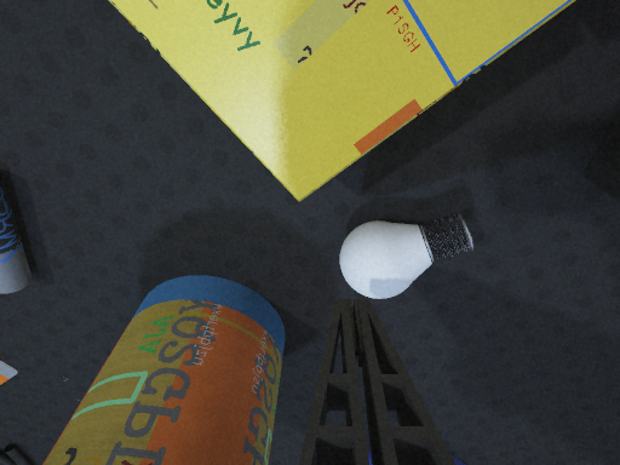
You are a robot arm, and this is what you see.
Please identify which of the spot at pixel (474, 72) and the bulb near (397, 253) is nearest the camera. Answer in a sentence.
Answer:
Between the spot at pixel (474, 72) and the bulb near (397, 253), the one more in the foreground is the spot at pixel (474, 72).
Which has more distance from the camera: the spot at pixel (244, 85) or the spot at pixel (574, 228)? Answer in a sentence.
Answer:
Between the spot at pixel (244, 85) and the spot at pixel (574, 228), the one that lies farther from the camera is the spot at pixel (574, 228).
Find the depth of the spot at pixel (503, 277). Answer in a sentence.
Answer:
The estimated depth of the spot at pixel (503, 277) from the camera is 15.0 centimeters.
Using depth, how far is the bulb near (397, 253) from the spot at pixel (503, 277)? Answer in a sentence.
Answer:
The Euclidean distance from the bulb near (397, 253) to the spot at pixel (503, 277) measures 6.0 centimeters.
